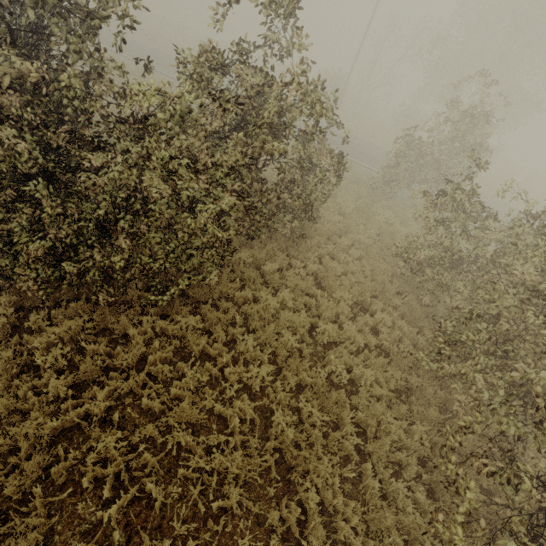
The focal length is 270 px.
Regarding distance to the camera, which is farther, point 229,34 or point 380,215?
point 229,34

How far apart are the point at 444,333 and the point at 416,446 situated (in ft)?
8.77

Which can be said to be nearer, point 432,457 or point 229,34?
point 432,457

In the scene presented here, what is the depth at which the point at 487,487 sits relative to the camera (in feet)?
17.2

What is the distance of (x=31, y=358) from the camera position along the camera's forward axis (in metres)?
5.10

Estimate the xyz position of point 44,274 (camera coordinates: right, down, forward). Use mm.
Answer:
(-4327, 24, 5176)

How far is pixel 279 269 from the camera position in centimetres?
886

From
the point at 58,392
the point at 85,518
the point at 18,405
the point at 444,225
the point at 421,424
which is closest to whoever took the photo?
the point at 85,518

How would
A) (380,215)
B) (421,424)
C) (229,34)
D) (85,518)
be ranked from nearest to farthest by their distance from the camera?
(85,518) → (421,424) → (380,215) → (229,34)

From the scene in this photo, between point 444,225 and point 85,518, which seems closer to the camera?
point 85,518

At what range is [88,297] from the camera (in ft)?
20.7

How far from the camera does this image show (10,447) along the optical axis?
4.00m

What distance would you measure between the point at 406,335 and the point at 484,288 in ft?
7.54

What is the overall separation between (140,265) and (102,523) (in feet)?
13.5

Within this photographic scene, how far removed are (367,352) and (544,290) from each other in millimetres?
3732

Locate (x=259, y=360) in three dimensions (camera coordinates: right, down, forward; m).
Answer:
(-0.31, 2.03, 6.33)

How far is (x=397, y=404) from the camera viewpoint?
6.00 meters

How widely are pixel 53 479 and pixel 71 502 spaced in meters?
0.44

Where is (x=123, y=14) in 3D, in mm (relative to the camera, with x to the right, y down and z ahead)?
(-2187, -3770, 3988)

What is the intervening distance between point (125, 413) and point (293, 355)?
3.49m

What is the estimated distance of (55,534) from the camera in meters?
3.67

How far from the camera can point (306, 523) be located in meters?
4.45

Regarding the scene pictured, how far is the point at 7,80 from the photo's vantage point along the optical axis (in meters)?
3.76
